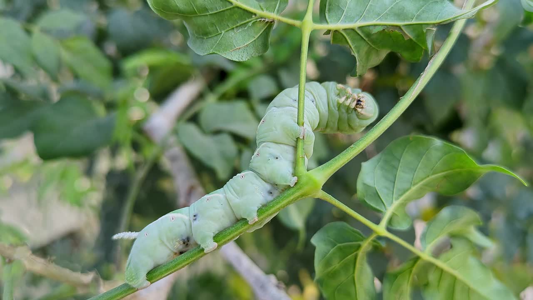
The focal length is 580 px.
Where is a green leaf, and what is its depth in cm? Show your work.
Position in the image: (416, 176)
Endpoints: (357, 190), (517, 176)
Size in pixels = √((517 - 357)² + (190 - 176)²) = 161 px
Physical size ≈ 4.7 cm
Depth = focal length · physical size / size in pixels = 580 · 4.7 / 161 = 16.9 cm
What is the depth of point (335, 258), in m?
0.169
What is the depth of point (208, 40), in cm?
15.4
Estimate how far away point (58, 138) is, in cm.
24.4
